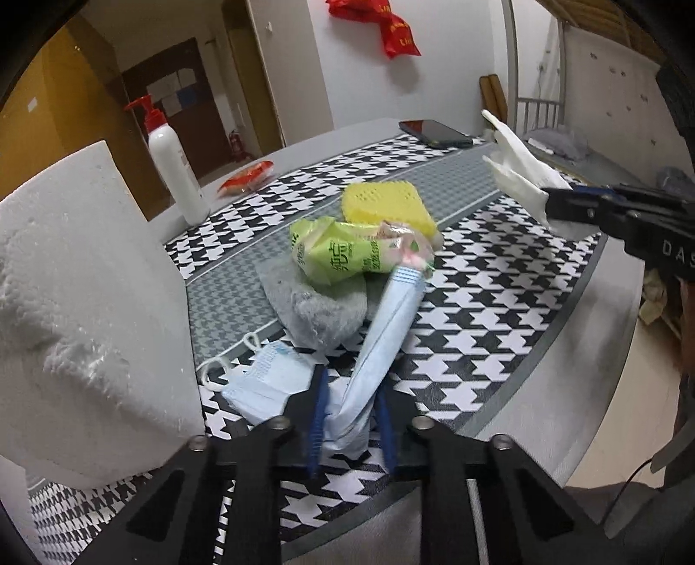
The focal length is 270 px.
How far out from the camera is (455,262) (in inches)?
7.36

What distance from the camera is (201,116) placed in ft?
8.032

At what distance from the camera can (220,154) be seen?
2948 millimetres

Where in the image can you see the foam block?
[78,278]

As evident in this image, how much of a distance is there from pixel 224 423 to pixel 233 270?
0.454 ft

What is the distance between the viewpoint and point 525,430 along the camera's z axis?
0.105 metres

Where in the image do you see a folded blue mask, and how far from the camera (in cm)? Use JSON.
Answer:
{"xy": [382, 343], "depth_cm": 11.1}

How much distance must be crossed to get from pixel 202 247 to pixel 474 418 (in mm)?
299

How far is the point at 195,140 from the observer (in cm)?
262.5

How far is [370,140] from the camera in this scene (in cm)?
40.4

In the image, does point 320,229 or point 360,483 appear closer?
point 360,483

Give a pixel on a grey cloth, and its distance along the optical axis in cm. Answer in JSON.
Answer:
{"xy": [317, 304], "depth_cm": 13.1}

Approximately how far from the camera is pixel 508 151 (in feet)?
0.469

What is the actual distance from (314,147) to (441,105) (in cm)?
157.3

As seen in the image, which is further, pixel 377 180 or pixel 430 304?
pixel 377 180

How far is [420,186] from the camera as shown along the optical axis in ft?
0.877

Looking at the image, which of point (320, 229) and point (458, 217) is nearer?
point (320, 229)

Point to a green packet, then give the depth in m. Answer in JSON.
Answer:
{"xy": [343, 252], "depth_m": 0.136}

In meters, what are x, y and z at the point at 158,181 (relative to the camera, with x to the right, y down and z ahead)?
(-2.355, -1.500, 2.427)

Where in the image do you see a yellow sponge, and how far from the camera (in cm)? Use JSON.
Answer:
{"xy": [387, 207], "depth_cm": 21.0}

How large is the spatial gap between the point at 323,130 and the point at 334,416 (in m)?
1.544

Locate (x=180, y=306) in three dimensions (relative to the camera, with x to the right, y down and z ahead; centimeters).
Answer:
(-13.6, 0.3, 18.4)
